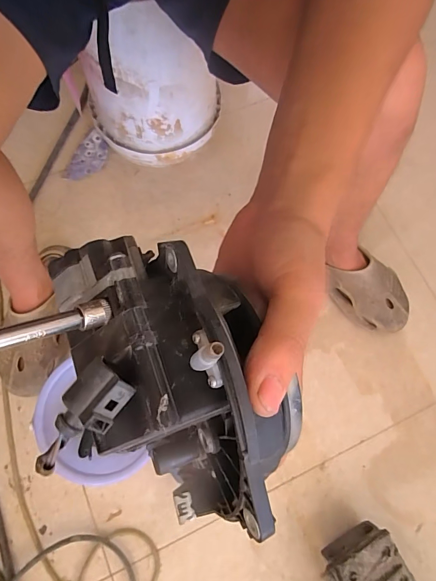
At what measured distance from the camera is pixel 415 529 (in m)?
0.649

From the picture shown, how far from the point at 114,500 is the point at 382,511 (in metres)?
0.485

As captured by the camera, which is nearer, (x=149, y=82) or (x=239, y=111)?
(x=149, y=82)

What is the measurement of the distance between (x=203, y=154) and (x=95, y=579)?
89.2cm

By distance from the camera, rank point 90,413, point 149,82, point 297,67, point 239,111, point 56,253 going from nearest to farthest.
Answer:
point 90,413, point 297,67, point 149,82, point 56,253, point 239,111

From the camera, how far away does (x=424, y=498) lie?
2.185 ft

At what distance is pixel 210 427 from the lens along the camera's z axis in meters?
0.164

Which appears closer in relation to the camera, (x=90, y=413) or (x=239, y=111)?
(x=90, y=413)

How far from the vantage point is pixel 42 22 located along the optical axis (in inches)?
14.62

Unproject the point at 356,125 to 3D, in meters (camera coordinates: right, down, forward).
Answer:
(0.084, -0.100, 0.220)

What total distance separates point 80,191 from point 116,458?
576 mm

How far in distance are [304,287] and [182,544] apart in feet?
2.180

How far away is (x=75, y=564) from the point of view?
0.626 m

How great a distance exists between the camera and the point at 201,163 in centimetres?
89.8

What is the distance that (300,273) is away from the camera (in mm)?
168

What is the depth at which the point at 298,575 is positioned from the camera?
0.625m

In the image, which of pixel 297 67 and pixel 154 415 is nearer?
pixel 154 415

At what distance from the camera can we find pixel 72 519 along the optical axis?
0.654 m

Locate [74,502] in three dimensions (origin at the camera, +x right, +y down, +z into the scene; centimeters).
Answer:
(-26.1, 38.5, 66.1)

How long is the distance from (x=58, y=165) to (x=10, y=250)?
17.98 inches

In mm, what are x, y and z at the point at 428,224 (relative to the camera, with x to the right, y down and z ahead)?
(529, -166, 917)

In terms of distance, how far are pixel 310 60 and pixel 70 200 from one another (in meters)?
0.702

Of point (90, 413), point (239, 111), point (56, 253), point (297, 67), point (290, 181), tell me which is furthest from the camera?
point (239, 111)
